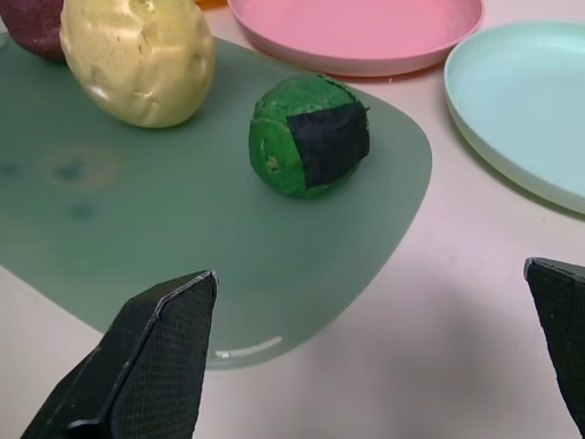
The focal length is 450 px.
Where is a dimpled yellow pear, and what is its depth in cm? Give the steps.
Position in the image: (135, 38)
Edge pixels: (65, 54), (213, 54)
Size in the image = 213 - 65 = 148 px
True size ≈ 7.0 cm
Distance from the camera = focal length × true size / size in the image = 450 × 7.0 / 148 = 21.3 cm
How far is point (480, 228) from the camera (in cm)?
22.0
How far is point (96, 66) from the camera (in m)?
0.211
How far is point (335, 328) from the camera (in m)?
0.181
